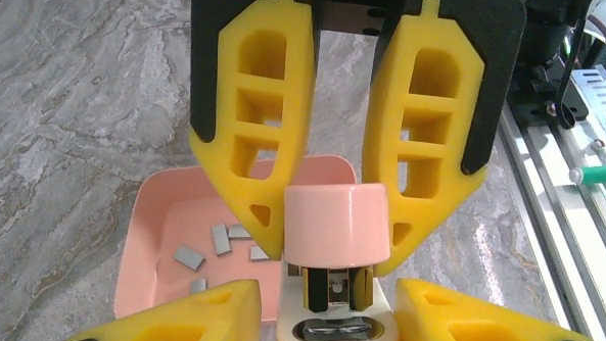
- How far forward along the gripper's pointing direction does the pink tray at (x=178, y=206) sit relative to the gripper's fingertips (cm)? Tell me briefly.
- 24.0 centimetres or so.
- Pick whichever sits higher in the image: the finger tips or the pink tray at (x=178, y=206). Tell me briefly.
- In the image, the pink tray at (x=178, y=206) appears higher than the finger tips.
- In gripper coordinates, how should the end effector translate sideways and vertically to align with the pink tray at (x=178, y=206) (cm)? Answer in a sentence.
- It's 13.5 centimetres left and 13.3 centimetres down in the gripper's frame.
